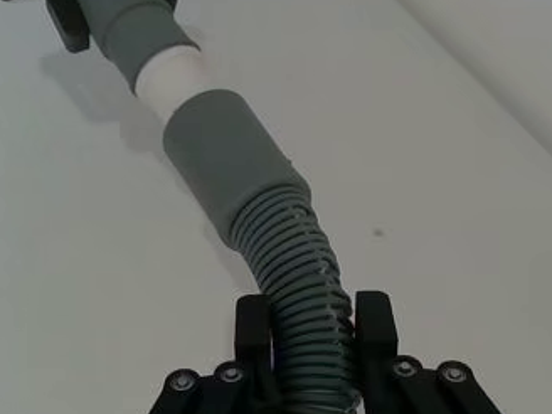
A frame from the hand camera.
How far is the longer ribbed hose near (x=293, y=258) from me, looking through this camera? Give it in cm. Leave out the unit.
16.8
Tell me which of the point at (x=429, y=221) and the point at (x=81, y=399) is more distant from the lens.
point at (x=429, y=221)
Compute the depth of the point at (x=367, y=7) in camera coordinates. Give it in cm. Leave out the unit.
45.0
